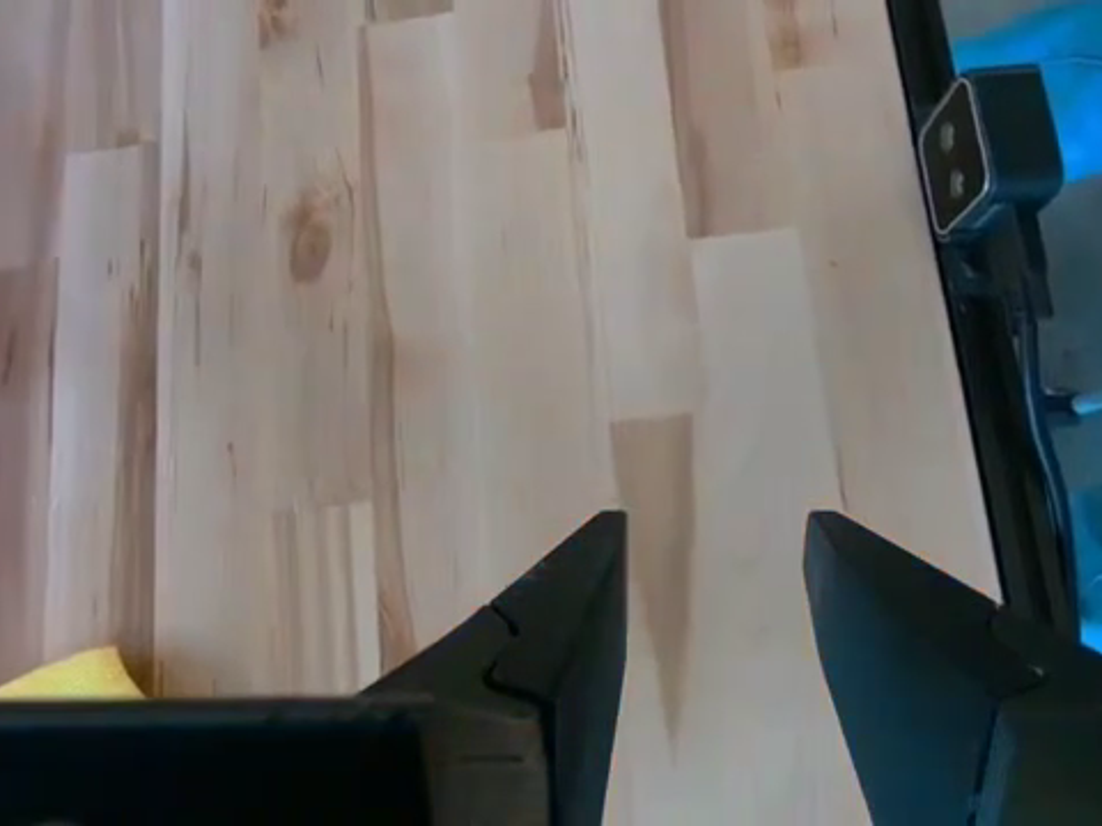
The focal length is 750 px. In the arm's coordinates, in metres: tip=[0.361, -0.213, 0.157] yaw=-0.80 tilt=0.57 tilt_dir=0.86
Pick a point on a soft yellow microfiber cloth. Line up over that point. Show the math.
Soft yellow microfiber cloth: pixel (81, 678)
Where the gripper would land: (717, 572)
Error right in the image ≈ -0.227 m
Error up in the image ≈ -0.036 m
Image right, in the arm's axes = (cos(yaw), sin(yaw)) = (cos(-0.80), sin(-0.80)) = (0.697, -0.717)
Image up, in the arm's axes = (-sin(yaw), cos(yaw)) = (0.717, 0.697)
Move = error right · image right + error up · image up = -0.227 · (0.697, -0.717) + (-0.036) · (0.717, 0.697) = (-0.184, 0.138) m
Target = tip + move = (0.361, -0.213) + (-0.184, 0.138) = (0.177, -0.075) m
Distance to move = √((-0.184)² + 0.138²) = 0.230 m
Lined up before the move (within 0.02 m)? 0.230 ≥ 0.02, so no
